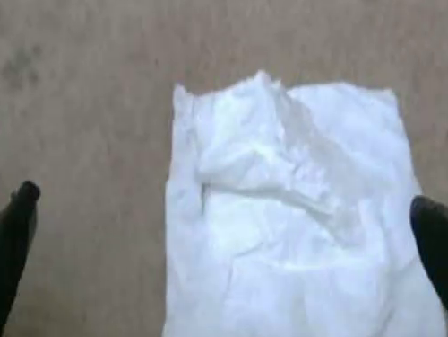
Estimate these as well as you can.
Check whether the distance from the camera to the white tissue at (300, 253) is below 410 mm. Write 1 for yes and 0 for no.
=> 1
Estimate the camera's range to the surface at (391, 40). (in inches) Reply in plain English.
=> The surface at (391, 40) lies at roughly 9.1 in from the camera.
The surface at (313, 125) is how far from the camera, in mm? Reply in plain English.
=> From where the picture was taken, the surface at (313, 125) is about 205 mm away.
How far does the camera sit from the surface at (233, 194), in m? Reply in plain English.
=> The surface at (233, 194) has a depth from the camera of 0.194 m.
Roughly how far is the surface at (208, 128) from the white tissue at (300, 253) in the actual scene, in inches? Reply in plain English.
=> The vector from the surface at (208, 128) to the white tissue at (300, 253) has a length of 2.4 in.
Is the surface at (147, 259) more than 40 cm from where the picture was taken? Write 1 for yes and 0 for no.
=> 0
